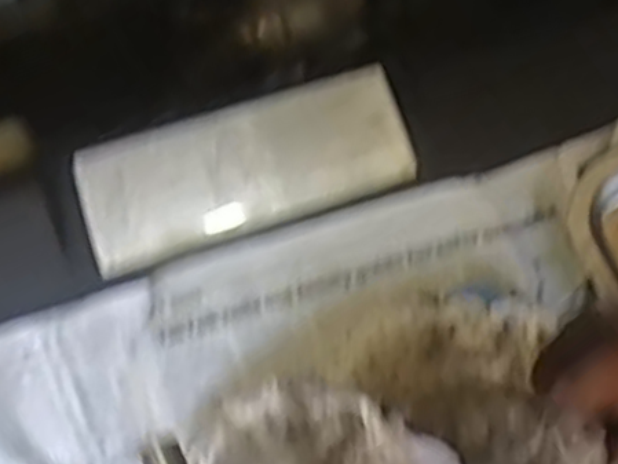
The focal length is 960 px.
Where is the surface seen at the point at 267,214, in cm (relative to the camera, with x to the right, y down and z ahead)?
(-2.6, -1.2, 62.8)

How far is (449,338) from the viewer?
1.930ft

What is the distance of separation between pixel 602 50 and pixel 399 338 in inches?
11.56

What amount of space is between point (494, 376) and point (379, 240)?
115 mm

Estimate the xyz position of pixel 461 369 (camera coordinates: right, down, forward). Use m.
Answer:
(0.094, 0.084, 0.581)

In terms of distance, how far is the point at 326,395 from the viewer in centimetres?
55.2

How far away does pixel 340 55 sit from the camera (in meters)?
0.851

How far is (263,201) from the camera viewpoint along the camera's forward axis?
2.061 feet

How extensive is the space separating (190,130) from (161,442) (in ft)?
0.844

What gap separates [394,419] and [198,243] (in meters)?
0.173

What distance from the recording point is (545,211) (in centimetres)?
62.0

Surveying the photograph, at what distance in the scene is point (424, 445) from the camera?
0.540 m

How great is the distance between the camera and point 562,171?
2.020 feet

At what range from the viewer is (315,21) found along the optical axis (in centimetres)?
83.8

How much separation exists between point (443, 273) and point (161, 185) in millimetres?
191

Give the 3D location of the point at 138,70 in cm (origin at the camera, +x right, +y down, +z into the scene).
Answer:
(-14.9, -14.3, 86.9)

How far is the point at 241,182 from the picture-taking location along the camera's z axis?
63.1cm

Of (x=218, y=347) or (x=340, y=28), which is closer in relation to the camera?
(x=218, y=347)
